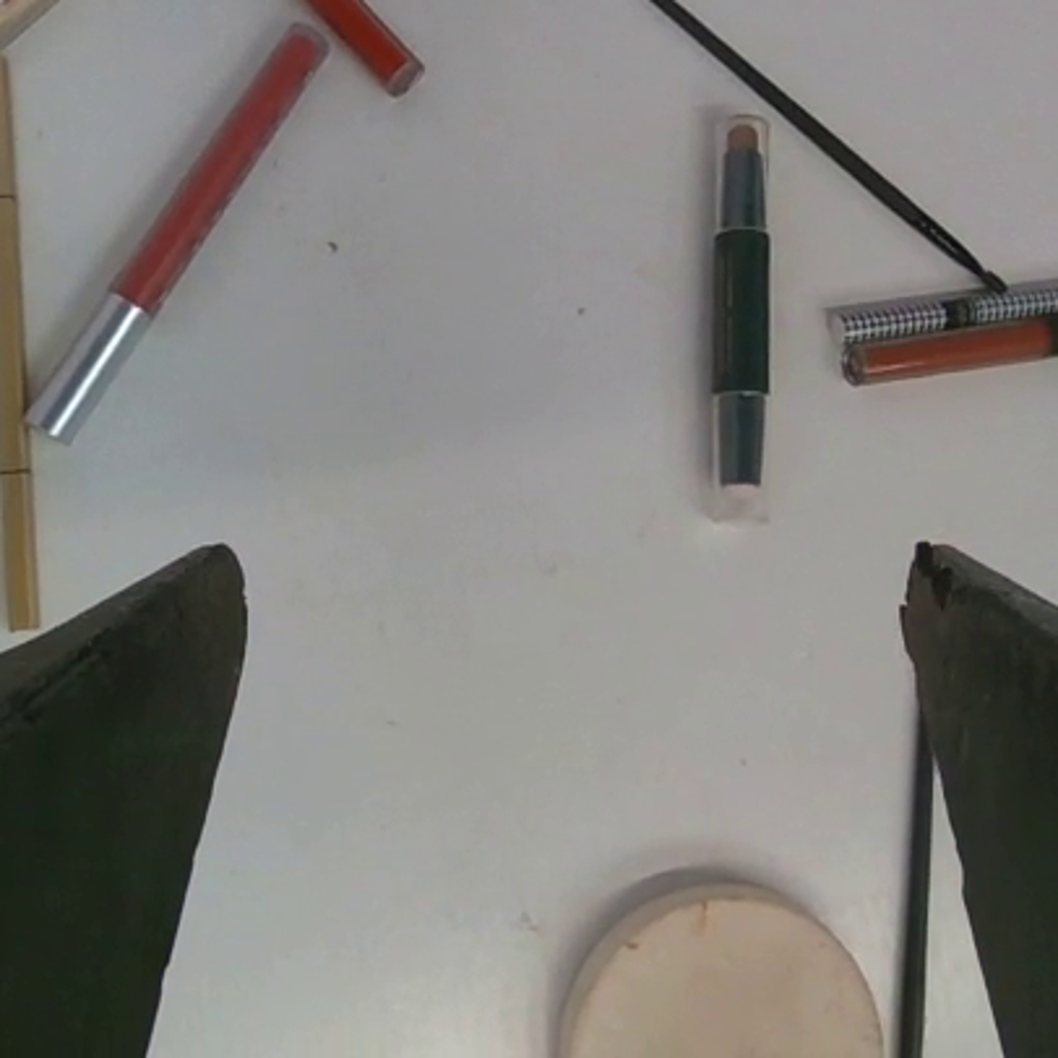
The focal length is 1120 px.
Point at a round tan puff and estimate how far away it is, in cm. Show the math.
Location: (720, 981)
Edges: (582, 966), (858, 966)
Size in the image = 858 - 582 = 276 px
Actual size ≈ 7.6 cm
Distance = focal length × actual size / size in the image = 1120 × 7.6 / 276 = 30.8 cm
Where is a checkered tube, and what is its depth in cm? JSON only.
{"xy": [1012, 295], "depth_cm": 35.2}
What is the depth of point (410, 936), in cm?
28.9
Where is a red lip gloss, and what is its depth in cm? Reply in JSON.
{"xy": [183, 238], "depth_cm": 29.6}
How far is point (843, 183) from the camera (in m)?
0.353
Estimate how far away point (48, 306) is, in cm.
29.5
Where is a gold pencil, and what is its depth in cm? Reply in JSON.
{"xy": [9, 329], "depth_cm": 28.9}
